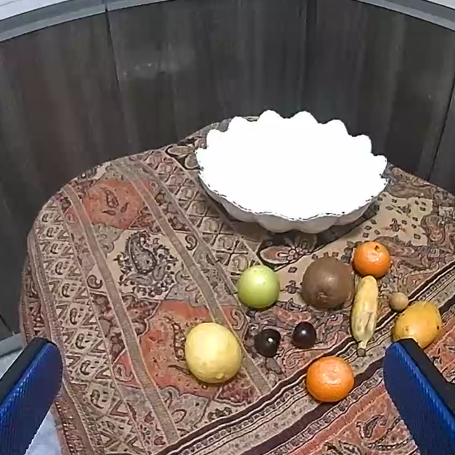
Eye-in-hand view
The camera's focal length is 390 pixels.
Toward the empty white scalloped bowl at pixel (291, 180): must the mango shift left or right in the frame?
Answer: left
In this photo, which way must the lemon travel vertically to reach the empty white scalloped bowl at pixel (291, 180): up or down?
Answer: up
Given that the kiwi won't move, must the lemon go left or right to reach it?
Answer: right
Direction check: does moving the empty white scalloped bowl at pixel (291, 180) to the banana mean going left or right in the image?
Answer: right
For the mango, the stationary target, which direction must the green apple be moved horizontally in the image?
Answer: right
